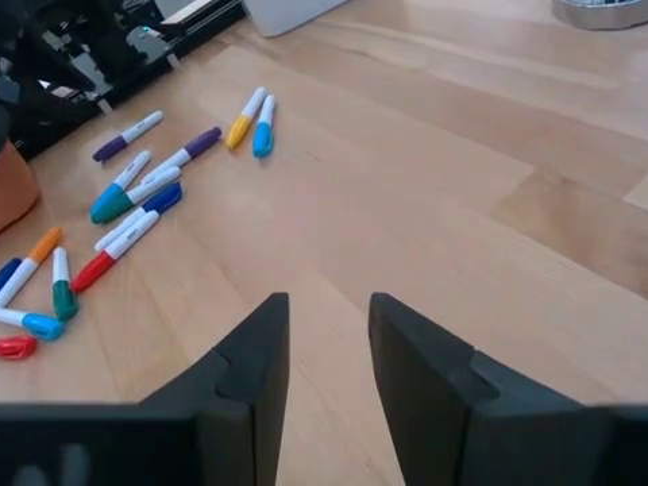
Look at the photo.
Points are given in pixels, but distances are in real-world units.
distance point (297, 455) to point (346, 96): 293 millimetres.
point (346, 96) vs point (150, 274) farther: Point (346, 96).
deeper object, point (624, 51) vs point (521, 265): Point (624, 51).
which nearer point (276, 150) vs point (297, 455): Point (297, 455).
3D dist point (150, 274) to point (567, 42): 357 millimetres.
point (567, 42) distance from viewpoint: 342 millimetres.
